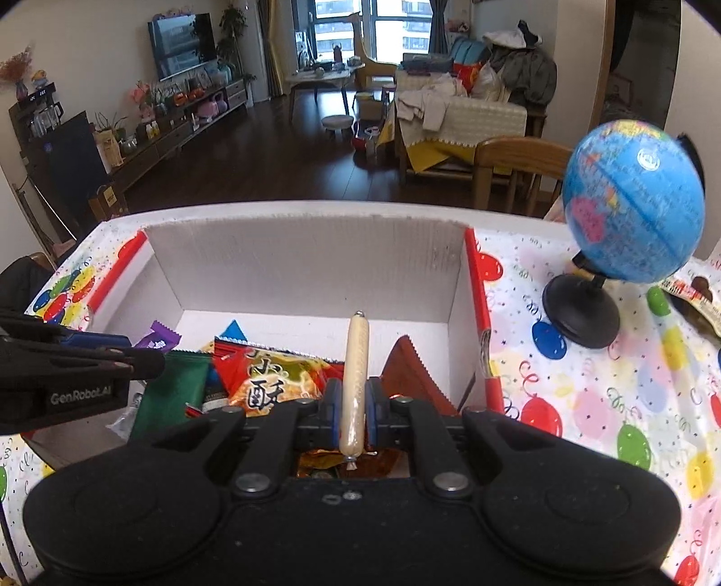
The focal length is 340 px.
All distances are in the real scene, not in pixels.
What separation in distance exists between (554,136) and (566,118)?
0.143 metres

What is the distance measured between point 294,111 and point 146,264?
12.365ft

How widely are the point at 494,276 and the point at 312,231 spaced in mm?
207

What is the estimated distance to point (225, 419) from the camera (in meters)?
0.083

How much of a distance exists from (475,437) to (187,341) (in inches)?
11.94

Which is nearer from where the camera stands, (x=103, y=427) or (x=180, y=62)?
(x=103, y=427)

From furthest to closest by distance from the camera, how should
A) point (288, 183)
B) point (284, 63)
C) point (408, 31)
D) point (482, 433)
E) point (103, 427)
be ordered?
point (284, 63), point (408, 31), point (288, 183), point (103, 427), point (482, 433)

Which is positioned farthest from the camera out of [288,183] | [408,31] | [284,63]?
[284,63]

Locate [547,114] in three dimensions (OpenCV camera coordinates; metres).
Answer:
(1.083, -1.083, 1.425)

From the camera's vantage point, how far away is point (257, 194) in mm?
2025

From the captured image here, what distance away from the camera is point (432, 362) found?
0.914 feet

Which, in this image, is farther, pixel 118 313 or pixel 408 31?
pixel 408 31

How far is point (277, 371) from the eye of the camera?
0.592ft

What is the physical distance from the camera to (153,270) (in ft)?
0.904

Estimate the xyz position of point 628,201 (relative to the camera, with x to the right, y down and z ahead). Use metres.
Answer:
(0.189, -0.073, 0.164)

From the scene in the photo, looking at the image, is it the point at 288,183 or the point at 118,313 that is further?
the point at 288,183

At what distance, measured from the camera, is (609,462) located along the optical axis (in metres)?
0.052

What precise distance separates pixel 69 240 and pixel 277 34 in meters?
3.717

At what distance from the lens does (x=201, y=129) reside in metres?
2.829

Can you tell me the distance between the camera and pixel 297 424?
87mm

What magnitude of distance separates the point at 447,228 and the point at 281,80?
483.0 centimetres

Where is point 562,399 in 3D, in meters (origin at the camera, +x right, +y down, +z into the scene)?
(0.180, 0.079, 0.242)

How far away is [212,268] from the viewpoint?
0.286 meters
